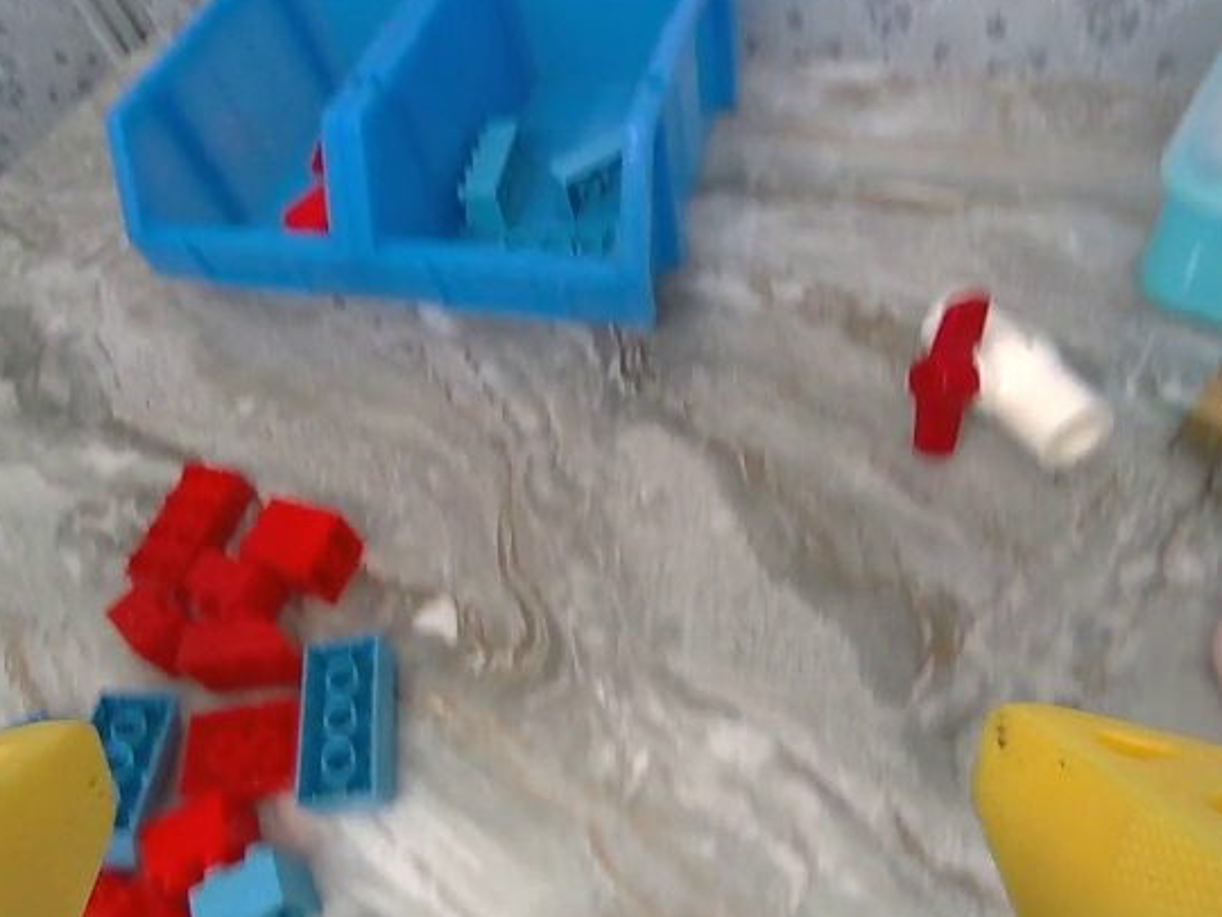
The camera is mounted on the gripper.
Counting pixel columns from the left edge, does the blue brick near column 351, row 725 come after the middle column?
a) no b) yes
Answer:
a
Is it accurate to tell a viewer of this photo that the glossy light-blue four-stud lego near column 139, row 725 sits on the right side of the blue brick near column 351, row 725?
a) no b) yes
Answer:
a
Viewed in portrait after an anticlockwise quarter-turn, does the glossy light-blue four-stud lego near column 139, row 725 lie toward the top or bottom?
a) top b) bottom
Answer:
b
